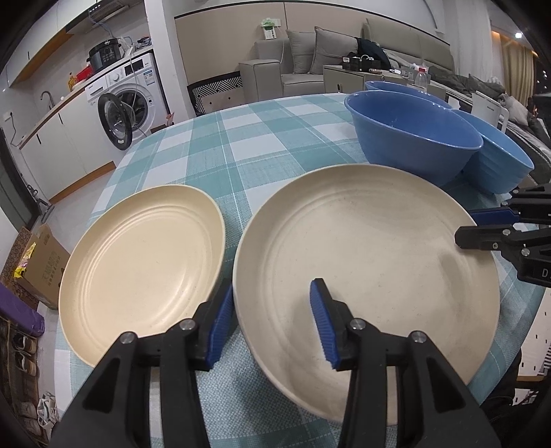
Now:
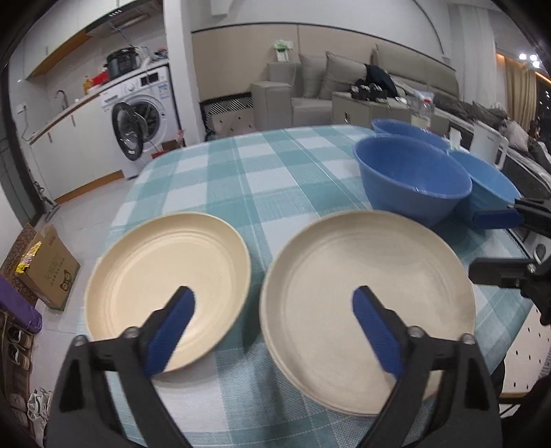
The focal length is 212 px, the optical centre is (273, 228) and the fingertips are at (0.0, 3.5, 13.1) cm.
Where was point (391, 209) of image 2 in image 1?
[393, 163]
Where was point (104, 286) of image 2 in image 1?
[78, 275]
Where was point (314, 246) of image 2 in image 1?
[301, 206]
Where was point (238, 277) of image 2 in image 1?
[214, 250]
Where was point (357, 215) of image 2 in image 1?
[353, 169]
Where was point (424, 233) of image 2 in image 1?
[434, 192]
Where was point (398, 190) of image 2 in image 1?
[400, 138]
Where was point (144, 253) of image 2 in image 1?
[118, 235]
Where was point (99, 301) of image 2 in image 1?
[74, 292]
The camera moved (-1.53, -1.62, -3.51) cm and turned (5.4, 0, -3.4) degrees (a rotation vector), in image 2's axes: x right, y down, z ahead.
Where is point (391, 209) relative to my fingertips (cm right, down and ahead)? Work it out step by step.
Match in image 1: (393, 163)
Lens distortion: too large to triangulate
Depth ≈ 21.2 cm
Right of the camera ≈ 13.3 cm
Down from the camera ≈ -2.3 cm
Offset = (right, down, depth) − fingertips = (13.3, -2.3, 21.2) − (0.0, 3.5, 13.1) = (13.3, -5.8, 8.1) cm
Is that point where the fingertips would close? no
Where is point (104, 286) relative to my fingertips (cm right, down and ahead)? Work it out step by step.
Match in image 1: (78, 275)
Lens distortion: too large to triangulate
Depth ≈ 18.5 cm
Right of the camera ≈ -20.2 cm
Down from the camera ≈ 6.8 cm
Offset = (right, down, depth) − fingertips = (-20.2, 6.8, 18.5) − (0.0, 3.5, 13.1) = (-20.2, 3.3, 5.4) cm
Is that point where the fingertips would close? no
